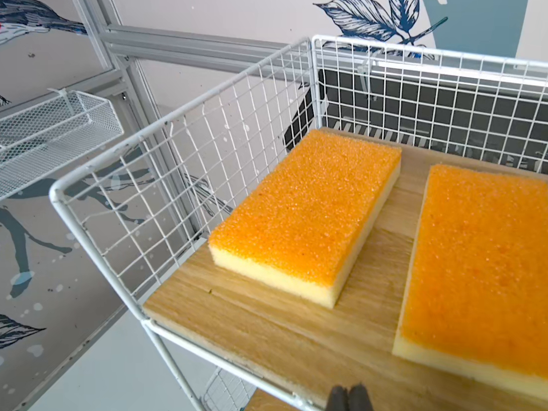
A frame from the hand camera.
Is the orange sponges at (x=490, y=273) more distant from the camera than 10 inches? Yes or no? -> No.
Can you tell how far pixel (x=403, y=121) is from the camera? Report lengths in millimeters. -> 384
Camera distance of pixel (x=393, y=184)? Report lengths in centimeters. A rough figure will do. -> 22
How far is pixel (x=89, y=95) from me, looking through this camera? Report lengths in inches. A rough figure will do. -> 23
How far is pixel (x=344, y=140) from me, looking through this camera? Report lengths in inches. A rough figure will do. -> 9
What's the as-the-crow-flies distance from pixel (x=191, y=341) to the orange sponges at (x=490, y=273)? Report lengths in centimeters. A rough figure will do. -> 14
